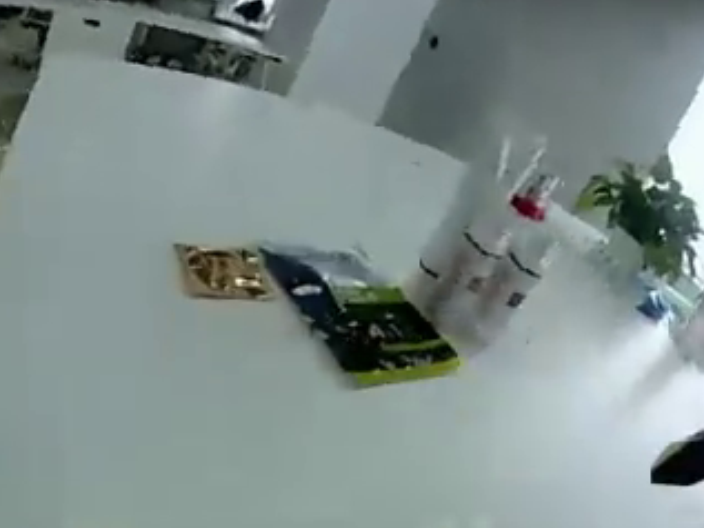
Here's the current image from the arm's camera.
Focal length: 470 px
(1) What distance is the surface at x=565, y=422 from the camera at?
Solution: 0.37 m
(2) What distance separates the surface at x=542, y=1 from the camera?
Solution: 2.79 m
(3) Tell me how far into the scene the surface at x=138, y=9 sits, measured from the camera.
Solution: 2.24 m
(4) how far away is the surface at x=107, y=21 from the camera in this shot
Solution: 1.70 m
